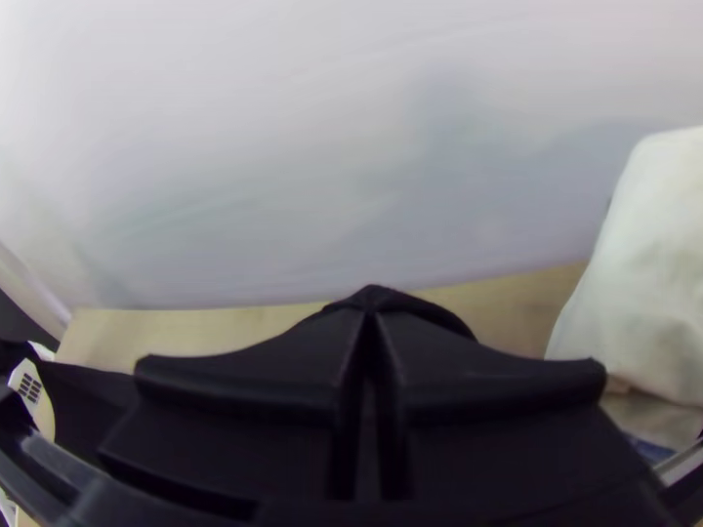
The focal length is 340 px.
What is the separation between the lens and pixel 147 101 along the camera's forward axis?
0.27m

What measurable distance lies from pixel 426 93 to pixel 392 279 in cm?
25.0

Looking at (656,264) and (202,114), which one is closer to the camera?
(656,264)

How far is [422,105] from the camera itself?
257 millimetres

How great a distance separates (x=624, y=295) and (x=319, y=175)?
29.3 centimetres

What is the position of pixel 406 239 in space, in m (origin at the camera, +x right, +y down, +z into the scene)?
(0.063, -0.027, 0.381)

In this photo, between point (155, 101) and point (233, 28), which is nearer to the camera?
point (233, 28)

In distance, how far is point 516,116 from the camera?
24.9 centimetres

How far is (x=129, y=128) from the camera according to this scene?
0.30 m

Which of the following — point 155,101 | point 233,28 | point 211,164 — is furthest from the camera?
point 211,164

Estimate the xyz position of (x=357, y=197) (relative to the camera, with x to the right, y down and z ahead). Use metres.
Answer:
(0.006, -0.068, 0.343)

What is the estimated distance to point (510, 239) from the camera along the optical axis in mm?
359

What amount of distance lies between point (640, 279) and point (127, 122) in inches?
17.24

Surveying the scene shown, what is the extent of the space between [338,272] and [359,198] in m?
0.13

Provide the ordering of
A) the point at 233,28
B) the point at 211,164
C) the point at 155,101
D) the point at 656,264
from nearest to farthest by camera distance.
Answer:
the point at 656,264 < the point at 233,28 < the point at 155,101 < the point at 211,164

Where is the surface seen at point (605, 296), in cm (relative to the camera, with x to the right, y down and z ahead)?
(7.8, 1.3, 8.2)

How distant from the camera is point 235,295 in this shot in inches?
20.58

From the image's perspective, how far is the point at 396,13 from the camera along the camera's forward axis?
19.7 cm

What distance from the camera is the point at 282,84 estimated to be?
0.25 meters

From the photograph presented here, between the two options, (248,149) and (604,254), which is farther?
(248,149)

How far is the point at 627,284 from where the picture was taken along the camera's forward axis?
7.9 centimetres

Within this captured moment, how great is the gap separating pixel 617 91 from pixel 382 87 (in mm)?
225

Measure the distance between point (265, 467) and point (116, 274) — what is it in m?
0.70
